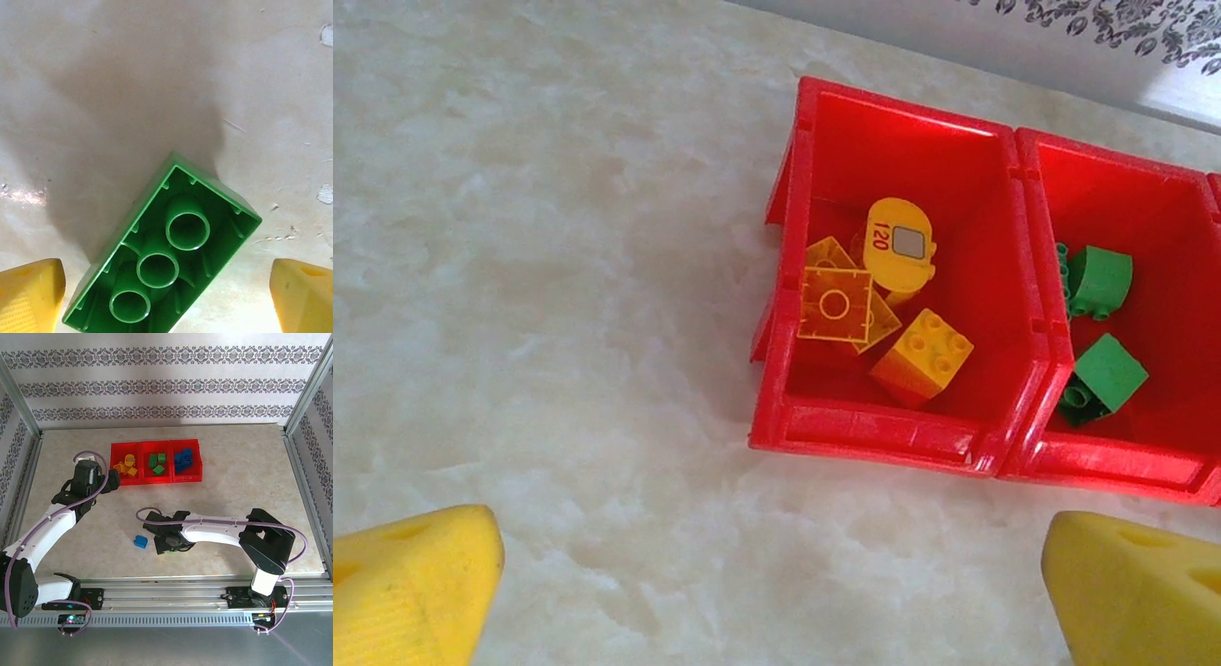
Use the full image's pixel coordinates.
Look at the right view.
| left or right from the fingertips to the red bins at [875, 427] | right |
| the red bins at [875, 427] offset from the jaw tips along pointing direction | 14 centimeters |
